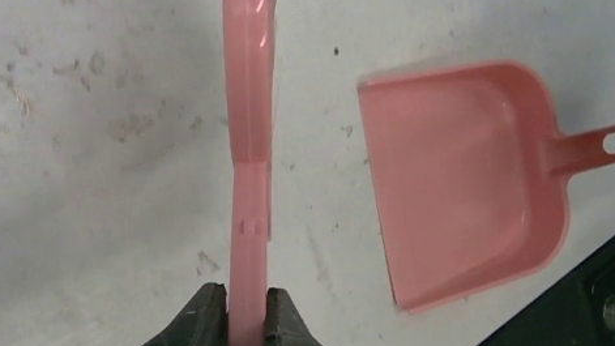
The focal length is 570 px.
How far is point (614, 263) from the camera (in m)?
0.467
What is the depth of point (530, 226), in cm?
41.0
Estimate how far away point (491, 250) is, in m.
0.400
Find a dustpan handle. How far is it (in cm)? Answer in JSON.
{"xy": [576, 154], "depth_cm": 38.1}
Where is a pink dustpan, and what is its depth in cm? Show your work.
Location: (475, 161)
Edges: (486, 64), (523, 276)
Apparent span = √((523 - 486)² + (276 - 64)²) = 215 px
True span ≈ 14.9 cm
Depth = focal length · true span / apparent span = 570 · 14.9 / 215 = 39.5 cm
